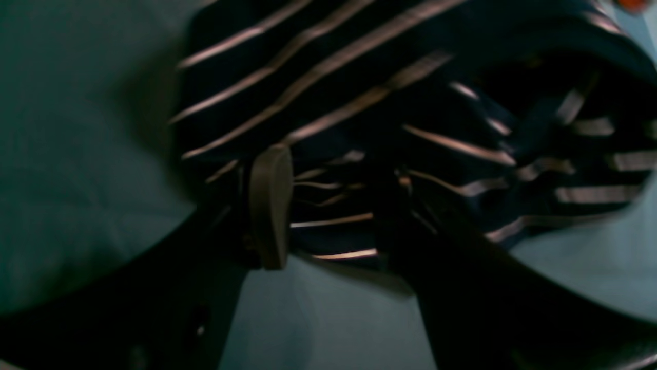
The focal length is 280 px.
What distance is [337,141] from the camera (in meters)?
0.170

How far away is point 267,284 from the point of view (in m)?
0.203

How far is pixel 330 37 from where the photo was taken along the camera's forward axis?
0.535ft

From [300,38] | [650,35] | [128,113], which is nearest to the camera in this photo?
[300,38]

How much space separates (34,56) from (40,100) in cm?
4.3

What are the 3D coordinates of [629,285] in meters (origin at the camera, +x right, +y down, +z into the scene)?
(0.244, 0.082, 0.225)

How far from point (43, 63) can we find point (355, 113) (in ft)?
0.877

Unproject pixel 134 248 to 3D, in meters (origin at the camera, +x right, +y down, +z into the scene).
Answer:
(-0.141, 0.046, 0.202)

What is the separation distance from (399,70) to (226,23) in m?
0.115

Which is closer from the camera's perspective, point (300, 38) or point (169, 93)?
point (300, 38)

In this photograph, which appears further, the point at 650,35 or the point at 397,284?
the point at 650,35

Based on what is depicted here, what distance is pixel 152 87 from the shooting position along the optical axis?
0.233 metres

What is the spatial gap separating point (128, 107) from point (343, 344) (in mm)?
247

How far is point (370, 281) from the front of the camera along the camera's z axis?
210mm

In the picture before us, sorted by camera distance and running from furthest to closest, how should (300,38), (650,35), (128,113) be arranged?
1. (650,35)
2. (128,113)
3. (300,38)

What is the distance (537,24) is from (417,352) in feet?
0.698

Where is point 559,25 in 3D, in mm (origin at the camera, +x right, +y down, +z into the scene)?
(116, -81, 141)

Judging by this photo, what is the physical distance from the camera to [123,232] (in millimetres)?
204

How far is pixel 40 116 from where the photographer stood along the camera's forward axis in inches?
8.60

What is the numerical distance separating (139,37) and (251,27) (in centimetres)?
13.4

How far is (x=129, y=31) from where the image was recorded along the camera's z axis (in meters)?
0.243

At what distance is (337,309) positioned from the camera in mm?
203
